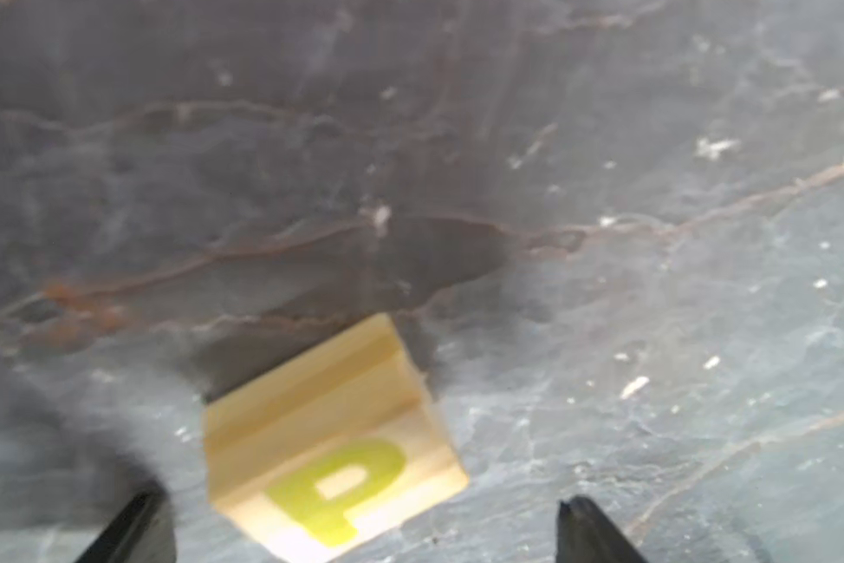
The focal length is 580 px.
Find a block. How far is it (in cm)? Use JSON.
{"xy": [329, 452], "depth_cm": 7.6}
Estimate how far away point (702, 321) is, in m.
0.111
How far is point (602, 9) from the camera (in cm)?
6.6
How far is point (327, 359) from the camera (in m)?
0.080
